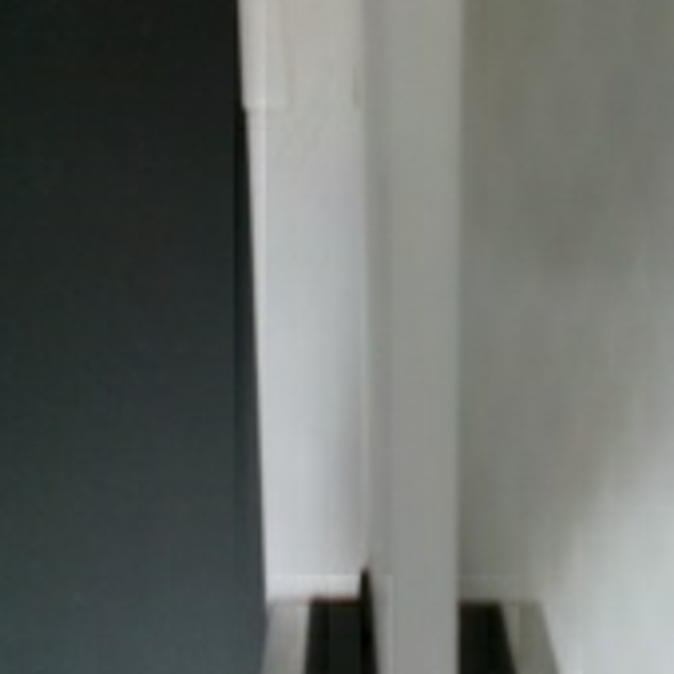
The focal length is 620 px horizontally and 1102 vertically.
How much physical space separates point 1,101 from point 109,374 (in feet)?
0.112

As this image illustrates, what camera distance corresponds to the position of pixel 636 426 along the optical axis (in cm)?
8.1

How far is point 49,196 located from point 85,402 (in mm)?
23

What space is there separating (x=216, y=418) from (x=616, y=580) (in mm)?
73

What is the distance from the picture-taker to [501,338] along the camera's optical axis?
0.265 feet

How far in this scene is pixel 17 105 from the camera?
0.388ft

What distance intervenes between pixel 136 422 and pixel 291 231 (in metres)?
0.054

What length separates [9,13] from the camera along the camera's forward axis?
0.381ft

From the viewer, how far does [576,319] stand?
8.0 centimetres

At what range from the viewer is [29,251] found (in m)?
0.122

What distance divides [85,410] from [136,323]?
0.60 inches

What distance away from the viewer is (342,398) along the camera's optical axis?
0.089 m

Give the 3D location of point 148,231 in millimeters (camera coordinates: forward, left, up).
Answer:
(119, 35, 11)

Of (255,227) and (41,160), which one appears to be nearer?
(255,227)

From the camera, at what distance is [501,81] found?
0.077 metres

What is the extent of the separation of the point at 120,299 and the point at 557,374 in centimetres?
8.1

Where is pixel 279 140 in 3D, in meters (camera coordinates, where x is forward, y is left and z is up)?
(0.085, 0.008, 0.015)

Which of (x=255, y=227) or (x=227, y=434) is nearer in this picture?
(x=255, y=227)

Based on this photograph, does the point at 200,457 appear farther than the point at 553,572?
Yes

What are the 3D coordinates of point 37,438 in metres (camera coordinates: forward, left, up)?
(0.128, 0.059, -0.011)

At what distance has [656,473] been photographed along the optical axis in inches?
3.23
